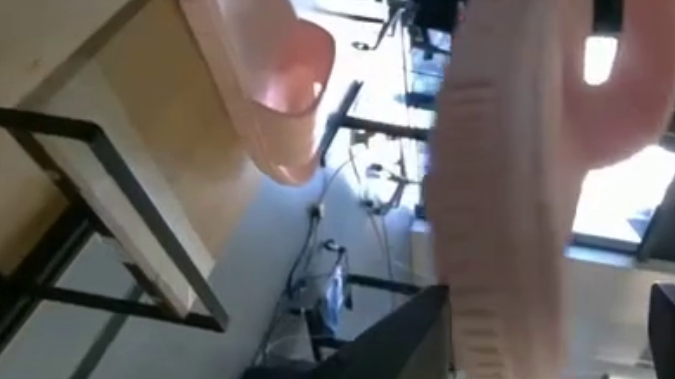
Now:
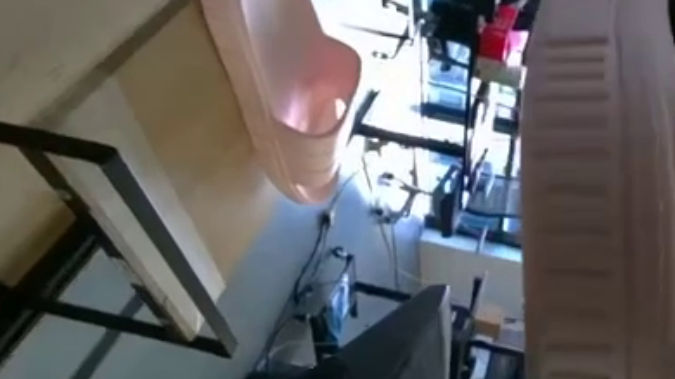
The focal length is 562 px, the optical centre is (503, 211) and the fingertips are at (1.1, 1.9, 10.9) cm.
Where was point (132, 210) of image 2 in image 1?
[121, 188]
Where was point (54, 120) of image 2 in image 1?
[40, 102]
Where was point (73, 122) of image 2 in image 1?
[58, 103]
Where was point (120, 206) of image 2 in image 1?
[109, 185]
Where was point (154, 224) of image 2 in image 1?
[143, 201]
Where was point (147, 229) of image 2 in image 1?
[137, 207]
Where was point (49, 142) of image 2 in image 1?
[37, 123]
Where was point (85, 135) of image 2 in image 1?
[71, 115]
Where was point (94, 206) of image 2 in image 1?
[83, 186]
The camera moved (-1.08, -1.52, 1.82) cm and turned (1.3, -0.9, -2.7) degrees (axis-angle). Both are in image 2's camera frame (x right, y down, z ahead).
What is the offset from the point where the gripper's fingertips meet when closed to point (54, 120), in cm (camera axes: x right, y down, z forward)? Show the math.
Match in image 1: (40, 102)
Lens distortion: small
Corrected for the turn = (40, 102) rotated by (-1.3, 0.9, 2.7) degrees = (62, 95)
Shift in y = 95 - 120 = -25 px
Pixels from centre = 95 - 211 = -116 px
Depth = (focal length × move down - pixels from centre × move ahead) / shift = (562 × (-1.52) - (-116) × 1.82) / (-25) = (-854.24 - (-211.12)) / (-25) = -643.12 / (-25) = 25.7 cm
Right of the camera ≈ -20.9 cm
Down from the camera ≈ -4.2 cm
Offset = (right, down, depth) - fingertips = (-20.9, -4.2, 25.7) - (1.1, 1.9, 10.9) = (-22.0, -6.1, 14.8) cm
Between the fingers? no
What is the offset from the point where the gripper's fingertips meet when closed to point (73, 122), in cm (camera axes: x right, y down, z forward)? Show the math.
Match in image 1: (58, 103)
Lens distortion: small
Corrected for the turn = (58, 103) rotated by (-1.3, 0.9, 2.7) degrees = (79, 97)
Shift in y = 97 - 122 = -25 px
Pixels from centre = 97 - 211 = -114 px
Depth = (focal length × move down - pixels from centre × move ahead) / shift = (562 × (-1.52) - (-114) × 1.82) / (-25) = (-854.24 - (-207.48)) / (-25) = -646.76 / (-25) = 25.9 cm
Right of the camera ≈ -20.1 cm
Down from the camera ≈ -4.2 cm
Offset = (right, down, depth) - fingertips = (-20.1, -4.2, 25.9) - (1.1, 1.9, 10.9) = (-21.2, -6.1, 15.0) cm
Between the fingers? no
